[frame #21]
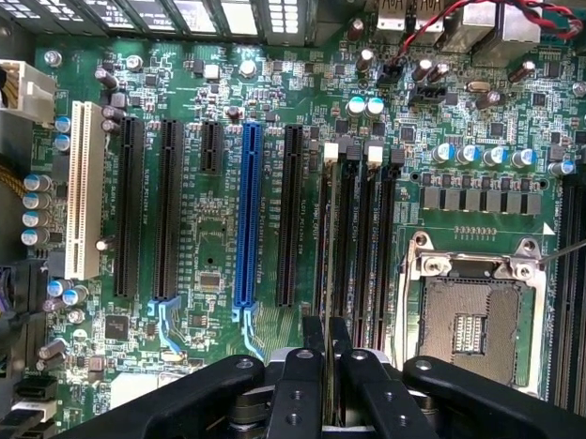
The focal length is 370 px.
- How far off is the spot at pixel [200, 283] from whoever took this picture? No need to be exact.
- approximately 19 centimeters
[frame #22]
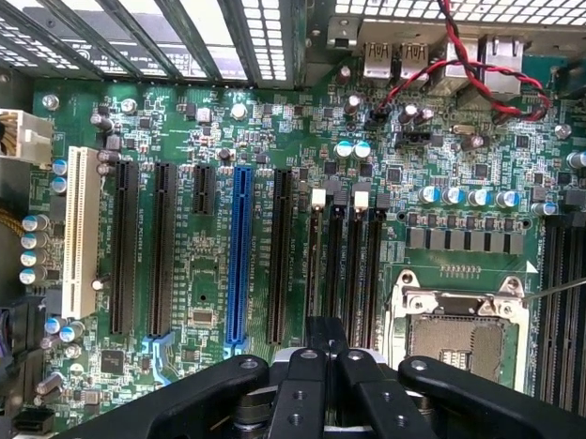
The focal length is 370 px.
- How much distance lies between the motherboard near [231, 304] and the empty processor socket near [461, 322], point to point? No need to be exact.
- approximately 12 centimeters
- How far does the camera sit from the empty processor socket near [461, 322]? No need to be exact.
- approximately 19 centimeters
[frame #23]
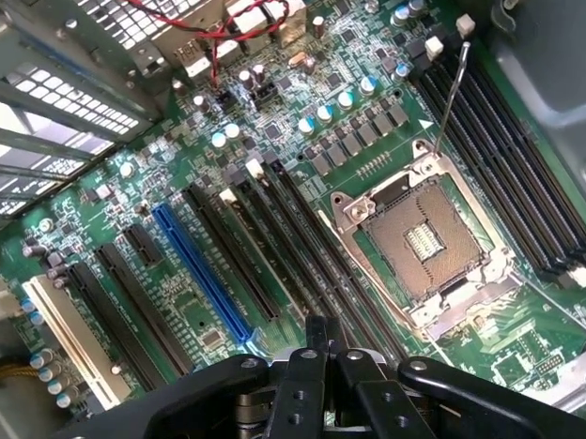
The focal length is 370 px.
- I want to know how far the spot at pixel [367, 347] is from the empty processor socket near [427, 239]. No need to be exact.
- approximately 7 centimeters
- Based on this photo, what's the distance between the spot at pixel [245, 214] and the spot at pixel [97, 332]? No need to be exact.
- approximately 11 centimeters
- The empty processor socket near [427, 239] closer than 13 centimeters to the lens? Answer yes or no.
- no
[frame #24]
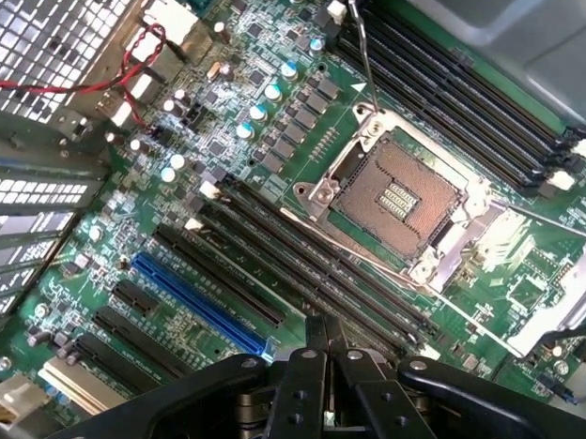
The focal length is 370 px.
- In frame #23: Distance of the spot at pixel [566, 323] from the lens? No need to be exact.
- approximately 21 centimeters
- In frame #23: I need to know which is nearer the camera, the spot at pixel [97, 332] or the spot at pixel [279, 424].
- the spot at pixel [279, 424]
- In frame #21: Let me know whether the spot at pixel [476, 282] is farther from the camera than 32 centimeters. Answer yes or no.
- no
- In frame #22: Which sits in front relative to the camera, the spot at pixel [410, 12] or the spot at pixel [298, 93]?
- the spot at pixel [410, 12]
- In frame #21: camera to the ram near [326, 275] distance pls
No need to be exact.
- approximately 19 centimeters
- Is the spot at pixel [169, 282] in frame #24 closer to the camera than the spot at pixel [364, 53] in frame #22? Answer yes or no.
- no
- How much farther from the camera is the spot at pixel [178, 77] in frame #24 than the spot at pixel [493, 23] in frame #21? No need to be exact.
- 5 centimeters
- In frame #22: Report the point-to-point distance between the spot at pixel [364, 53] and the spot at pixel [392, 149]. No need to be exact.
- approximately 5 centimeters
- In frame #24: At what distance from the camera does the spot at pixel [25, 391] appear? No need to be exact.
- approximately 21 centimeters
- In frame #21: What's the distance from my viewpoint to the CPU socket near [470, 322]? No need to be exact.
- approximately 19 centimeters
